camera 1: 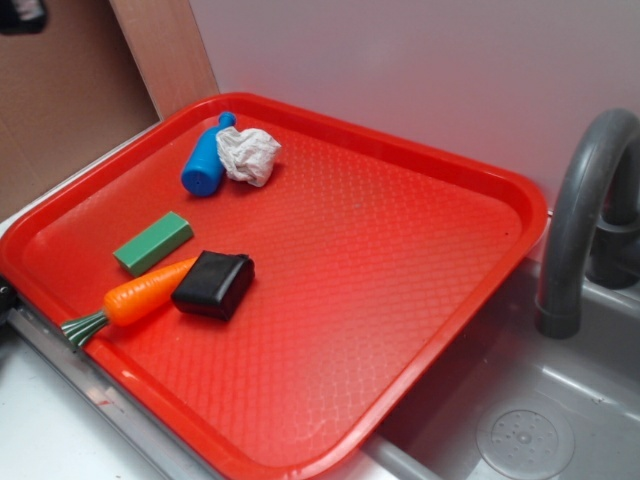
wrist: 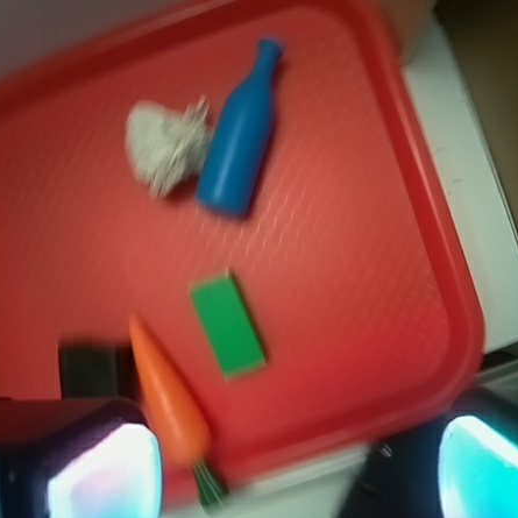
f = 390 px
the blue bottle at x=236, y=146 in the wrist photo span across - 34 mm.
